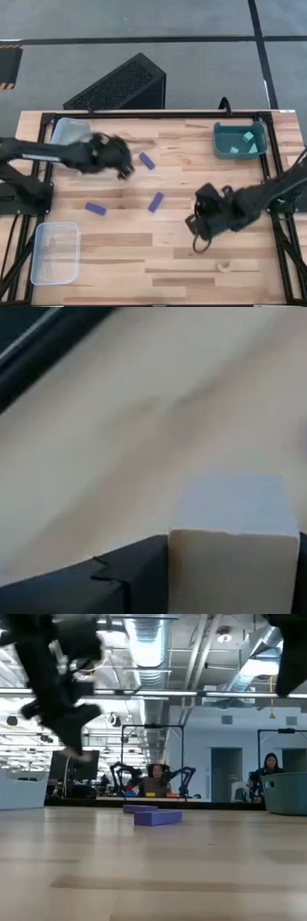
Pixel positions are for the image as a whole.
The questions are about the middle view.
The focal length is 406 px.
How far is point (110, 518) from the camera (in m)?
0.25
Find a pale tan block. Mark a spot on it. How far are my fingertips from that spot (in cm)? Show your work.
Where the fingertips would meet: pixel (223, 555), depth ≈ 11.0 cm
Pale tan block: pixel (234, 573), depth ≈ 9.3 cm
Forward = object depth - fingertip depth = 9.3 - 11.0 = -1.7 cm
Right of the fingertips ≈ 0.1 cm
Down from the fingertips ≈ 0.1 cm
Distance = sqrt(forward^2 + right^2 + down^2) = sqrt((-1.7)^2 + 0.1^2 + 0.1^2) = 1.7 cm
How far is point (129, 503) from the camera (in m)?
0.25
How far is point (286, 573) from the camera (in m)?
0.09
